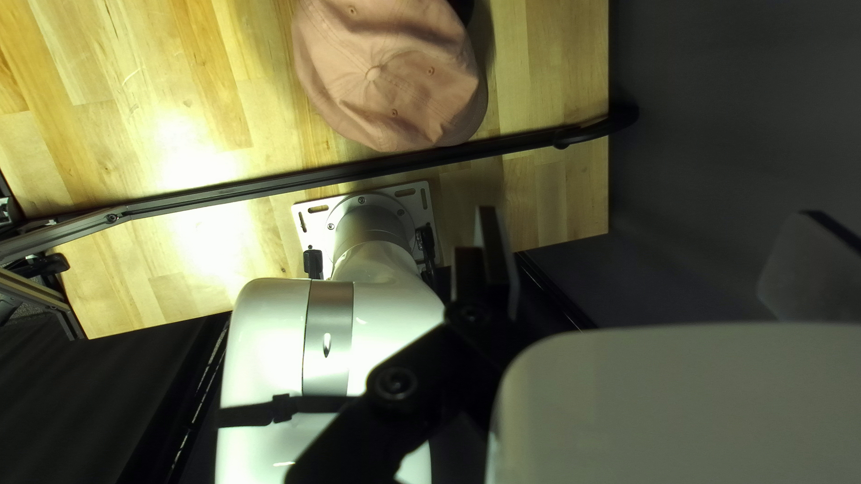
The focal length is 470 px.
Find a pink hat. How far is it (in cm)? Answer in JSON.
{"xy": [384, 58], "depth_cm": 44.2}
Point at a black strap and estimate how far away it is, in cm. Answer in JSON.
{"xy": [246, 416], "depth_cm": 33.8}
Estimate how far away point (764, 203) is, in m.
0.46
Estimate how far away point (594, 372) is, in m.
0.07
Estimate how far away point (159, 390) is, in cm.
106.0
